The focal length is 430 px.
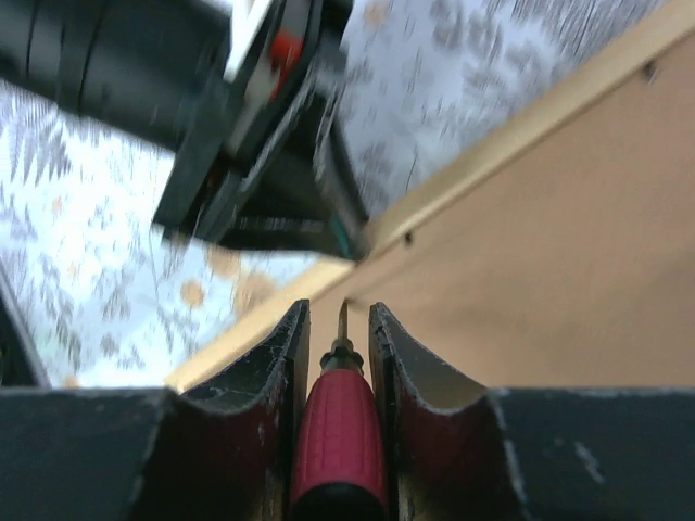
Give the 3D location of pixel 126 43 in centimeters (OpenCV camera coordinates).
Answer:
(-6.3, -6.3, 12.2)

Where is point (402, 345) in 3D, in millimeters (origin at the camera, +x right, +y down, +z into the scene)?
(14, 20, 103)

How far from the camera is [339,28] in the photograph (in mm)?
146

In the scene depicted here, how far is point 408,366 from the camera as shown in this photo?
0.091m

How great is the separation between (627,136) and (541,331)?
0.308 ft

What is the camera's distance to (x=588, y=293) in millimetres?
190

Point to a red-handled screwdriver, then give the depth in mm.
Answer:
(338, 434), 91 mm

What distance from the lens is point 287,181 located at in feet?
0.556

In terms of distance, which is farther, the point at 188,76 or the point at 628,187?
the point at 628,187

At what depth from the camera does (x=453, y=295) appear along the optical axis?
0.706 feet

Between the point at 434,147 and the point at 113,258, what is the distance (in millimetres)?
260

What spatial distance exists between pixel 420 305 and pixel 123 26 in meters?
0.171

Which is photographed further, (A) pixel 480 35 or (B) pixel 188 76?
(A) pixel 480 35

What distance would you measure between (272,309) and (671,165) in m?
0.209

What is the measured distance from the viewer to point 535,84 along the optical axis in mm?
203

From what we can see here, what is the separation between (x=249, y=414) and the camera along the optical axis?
0.054 m

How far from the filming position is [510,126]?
196 millimetres

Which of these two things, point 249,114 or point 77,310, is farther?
point 77,310
